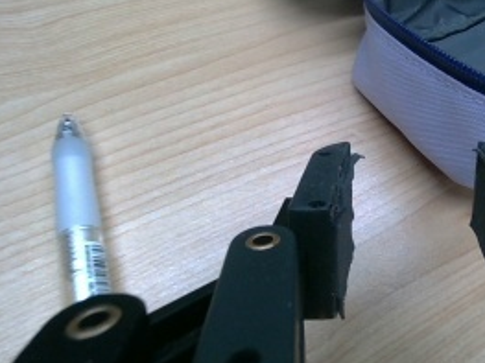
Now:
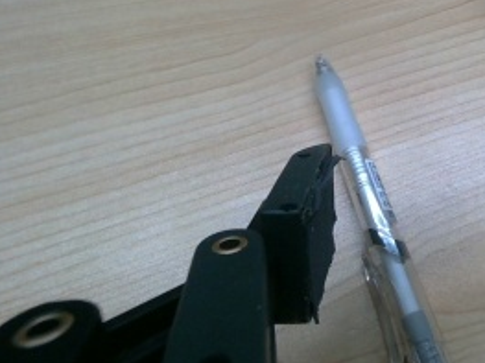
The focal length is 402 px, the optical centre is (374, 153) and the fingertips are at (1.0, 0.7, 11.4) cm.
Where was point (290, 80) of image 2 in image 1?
[33, 147]
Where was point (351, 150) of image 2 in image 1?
[73, 230]
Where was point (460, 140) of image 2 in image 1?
[226, 200]
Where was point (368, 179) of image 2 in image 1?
[82, 266]
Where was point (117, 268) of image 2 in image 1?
out of view
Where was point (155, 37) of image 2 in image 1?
out of view
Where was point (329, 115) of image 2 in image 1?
[58, 189]
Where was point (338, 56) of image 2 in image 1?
[103, 113]
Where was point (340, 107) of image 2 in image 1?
[72, 179]
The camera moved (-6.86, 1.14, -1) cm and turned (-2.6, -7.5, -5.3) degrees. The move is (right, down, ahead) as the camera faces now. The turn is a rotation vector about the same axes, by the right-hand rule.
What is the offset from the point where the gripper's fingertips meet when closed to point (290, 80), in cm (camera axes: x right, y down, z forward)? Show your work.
Match in image 1: (33, 147)
Lens distortion: small
Corrected for the turn = (33, 147) rotated by (2.6, 7.5, 5.3) degrees = (116, 104)
Parallax in x = 116 - 290 = -174 px
Pixels from centre = 116 - 374 = -258 px
Depth = (focal length × move right - pixels from centre × move ahead) / parallax = (402 × (-6.86) - (-258) × (-1)) / (-174) = (-2757.72 - 258) / (-174) = -3015.72 / (-174) = 17.3 cm
Right of the camera = (x - centre x) × depth / focal length = (290 - 374) × 17.3 / 402 = -3.6 cm
Down from the camera = (y - centre y) × depth / focal length = (80 - 153) × 17.3 / 402 = -3.1 cm
From the fingertips = (right, down, depth) - fingertips = (-3.6, -3.1, 17.3) - (1.0, 0.7, 11.4) = (-4.6, -3.8, 5.9) cm
If I closed now, would that point be between the fingertips? no
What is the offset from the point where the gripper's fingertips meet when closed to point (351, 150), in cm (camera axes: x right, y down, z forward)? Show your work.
Match in image 1: (73, 230)
Lens distortion: small
Corrected for the turn = (73, 230) rotated by (2.6, 7.5, 5.3) degrees = (145, 182)
Parallax in x = 145 - 351 = -206 px
Pixels from centre = 145 - 374 = -229 px
Depth = (focal length × move right - pixels from centre × move ahead) / parallax = (402 × (-6.86) - (-229) × (-1)) / (-206) = (-2757.72 - 229) / (-206) = -2986.72 / (-206) = 14.5 cm
Right of the camera = (x - centre x) × depth / focal length = (351 - 374) × 14.5 / 402 = -0.8 cm
Down from the camera = (y - centre y) × depth / focal length = (150 - 153) × 14.5 / 402 = -0.1 cm
From the fingertips = (right, down, depth) - fingertips = (-0.8, -0.1, 14.5) - (1.0, 0.7, 11.4) = (-1.8, -0.8, 3.1) cm
If I closed now, would that point be between the fingertips? no
